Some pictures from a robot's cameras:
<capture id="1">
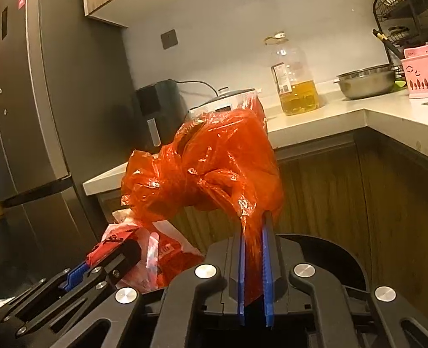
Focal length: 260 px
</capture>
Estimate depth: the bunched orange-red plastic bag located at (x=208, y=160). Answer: Approx. 5.6 in
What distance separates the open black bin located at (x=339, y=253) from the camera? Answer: Approx. 9.5 in
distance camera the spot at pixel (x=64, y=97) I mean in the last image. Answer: Approx. 34.3 in
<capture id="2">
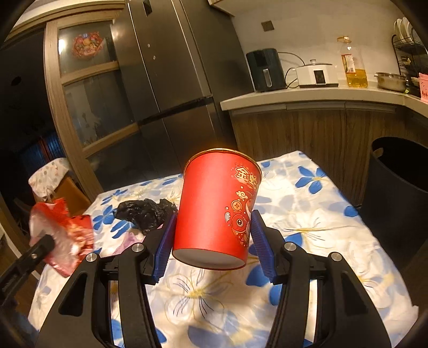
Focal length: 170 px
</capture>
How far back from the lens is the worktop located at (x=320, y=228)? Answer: Approx. 7.8 in
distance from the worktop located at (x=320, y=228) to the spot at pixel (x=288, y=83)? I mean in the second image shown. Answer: Approx. 44.4 in
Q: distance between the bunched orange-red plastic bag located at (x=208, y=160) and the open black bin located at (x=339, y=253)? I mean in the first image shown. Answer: Approx. 7.5 in
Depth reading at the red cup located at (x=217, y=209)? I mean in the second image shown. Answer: Approx. 4.0 in
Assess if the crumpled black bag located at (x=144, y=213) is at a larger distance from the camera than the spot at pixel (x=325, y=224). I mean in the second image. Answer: Yes
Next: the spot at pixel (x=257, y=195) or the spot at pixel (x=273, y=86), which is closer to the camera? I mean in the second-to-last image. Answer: The spot at pixel (x=257, y=195)
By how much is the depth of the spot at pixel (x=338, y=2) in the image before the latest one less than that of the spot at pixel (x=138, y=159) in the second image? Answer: 13.9 in
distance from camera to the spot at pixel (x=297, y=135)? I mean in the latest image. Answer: Approx. 28.1 in
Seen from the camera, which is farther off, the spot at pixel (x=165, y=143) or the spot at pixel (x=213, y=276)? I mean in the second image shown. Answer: The spot at pixel (x=165, y=143)
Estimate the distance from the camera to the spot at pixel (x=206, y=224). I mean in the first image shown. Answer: Approx. 32.2 in
